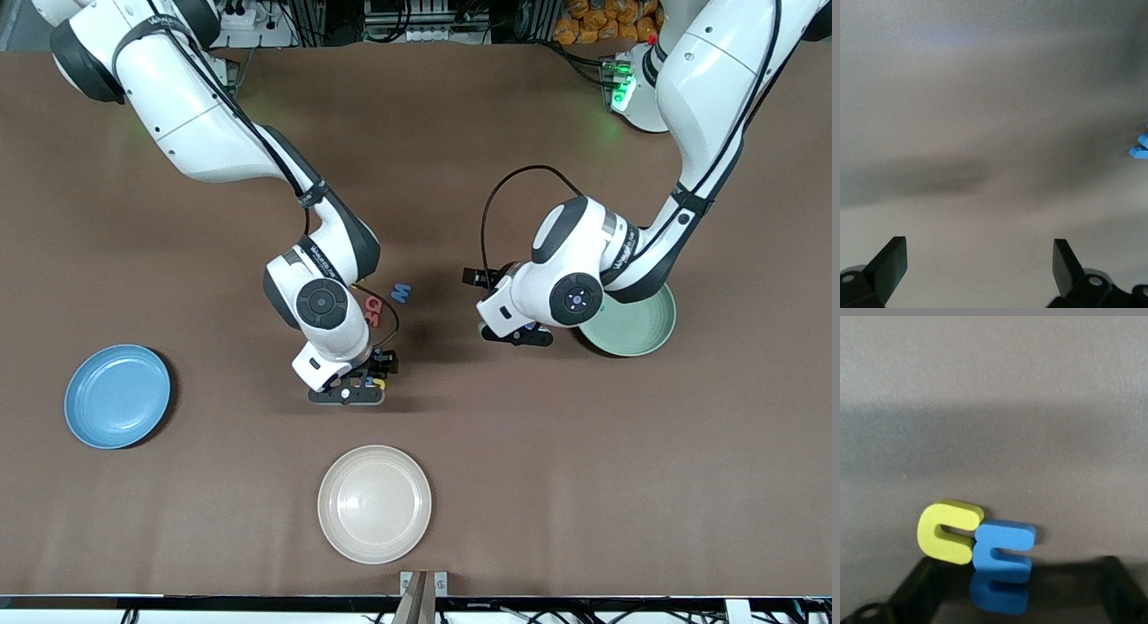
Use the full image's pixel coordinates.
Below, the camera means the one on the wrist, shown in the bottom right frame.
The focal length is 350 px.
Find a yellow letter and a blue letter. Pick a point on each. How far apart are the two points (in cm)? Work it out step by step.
Yellow letter: at (947, 531), depth ≈ 14.9 cm
Blue letter: at (1001, 566), depth ≈ 14.5 cm
Difference in the image plane ≈ 2.7 cm
Depth difference = 14.9 - 14.5 = 0.4 cm
Distance = √(difference in the image plane² + depth difference²) = √(2.7² + 0.4²) = 2.7 cm
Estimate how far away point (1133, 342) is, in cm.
14.0
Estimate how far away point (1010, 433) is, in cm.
14.5
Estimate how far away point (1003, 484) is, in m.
0.15
